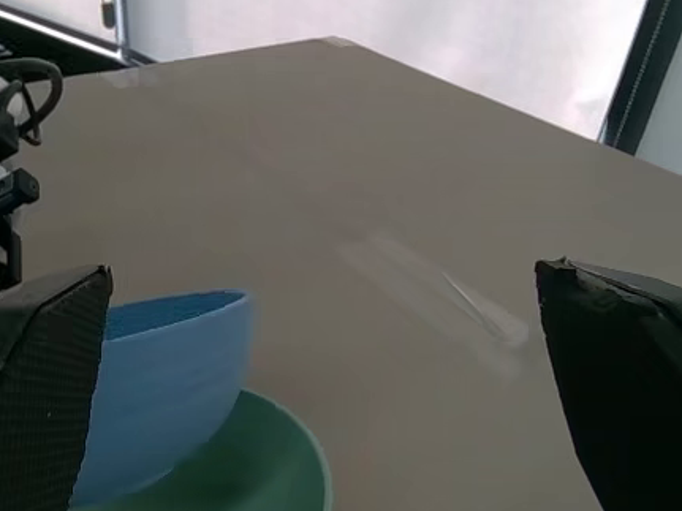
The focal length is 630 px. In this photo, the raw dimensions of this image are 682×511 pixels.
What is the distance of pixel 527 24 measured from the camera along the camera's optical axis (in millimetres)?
906

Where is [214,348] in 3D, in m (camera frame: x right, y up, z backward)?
(-0.046, -0.033, -0.223)

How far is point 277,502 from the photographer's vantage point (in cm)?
26.8

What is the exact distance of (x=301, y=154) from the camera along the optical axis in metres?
0.624

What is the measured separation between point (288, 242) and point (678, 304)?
1.398ft

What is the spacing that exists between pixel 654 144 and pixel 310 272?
613 mm

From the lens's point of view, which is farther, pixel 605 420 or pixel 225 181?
pixel 225 181

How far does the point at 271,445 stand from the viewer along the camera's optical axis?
0.277m

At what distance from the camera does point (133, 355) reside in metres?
0.197

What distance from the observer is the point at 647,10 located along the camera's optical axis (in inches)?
31.67

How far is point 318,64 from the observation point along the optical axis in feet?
2.799

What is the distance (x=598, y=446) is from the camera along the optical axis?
0.088m

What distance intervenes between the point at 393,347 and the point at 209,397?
0.663 ft

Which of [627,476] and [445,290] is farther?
[445,290]

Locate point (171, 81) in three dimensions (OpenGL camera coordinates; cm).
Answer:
(-21.6, 22.3, -76.8)

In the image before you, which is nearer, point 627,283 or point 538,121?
point 627,283

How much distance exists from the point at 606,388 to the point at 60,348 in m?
0.070

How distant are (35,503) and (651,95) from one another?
0.910 metres

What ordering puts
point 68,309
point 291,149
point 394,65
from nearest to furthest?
point 68,309, point 291,149, point 394,65

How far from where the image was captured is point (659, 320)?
77 mm

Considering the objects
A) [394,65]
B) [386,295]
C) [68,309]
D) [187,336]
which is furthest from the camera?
[394,65]

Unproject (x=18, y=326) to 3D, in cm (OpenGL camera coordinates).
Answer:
(-3.7, -0.8, -6.9)

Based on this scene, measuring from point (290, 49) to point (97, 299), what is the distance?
859 millimetres
